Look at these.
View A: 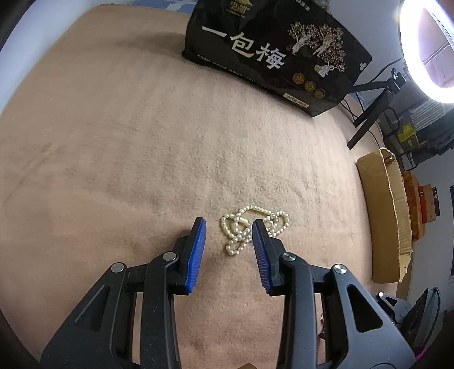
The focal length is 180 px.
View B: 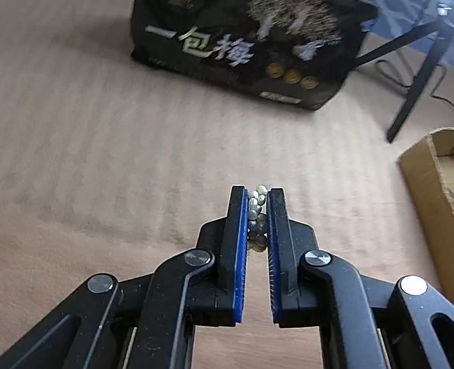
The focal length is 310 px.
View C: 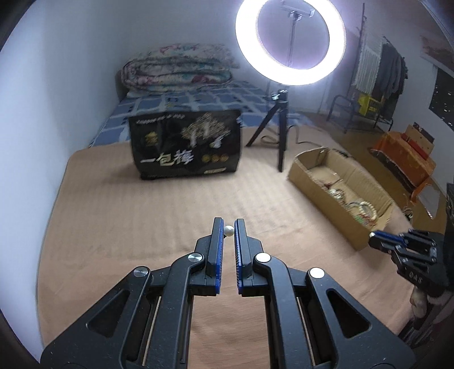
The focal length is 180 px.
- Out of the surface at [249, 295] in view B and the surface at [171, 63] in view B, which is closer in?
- The surface at [249, 295] in view B
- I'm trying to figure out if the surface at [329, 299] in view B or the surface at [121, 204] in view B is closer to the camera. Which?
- The surface at [329, 299] in view B
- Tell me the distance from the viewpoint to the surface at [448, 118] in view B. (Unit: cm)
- 45.0 cm
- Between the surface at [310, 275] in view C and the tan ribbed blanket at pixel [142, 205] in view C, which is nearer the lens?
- The surface at [310, 275] in view C
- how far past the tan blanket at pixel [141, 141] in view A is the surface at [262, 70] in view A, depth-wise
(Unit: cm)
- 5.9 cm
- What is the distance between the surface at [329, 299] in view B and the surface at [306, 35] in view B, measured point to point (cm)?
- 27.8 cm
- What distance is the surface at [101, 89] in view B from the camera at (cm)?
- 29.3 cm
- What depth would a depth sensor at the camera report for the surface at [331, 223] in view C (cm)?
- 32.1 cm
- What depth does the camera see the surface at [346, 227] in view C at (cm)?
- 28.3 cm
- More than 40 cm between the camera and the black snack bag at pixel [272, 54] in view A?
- No
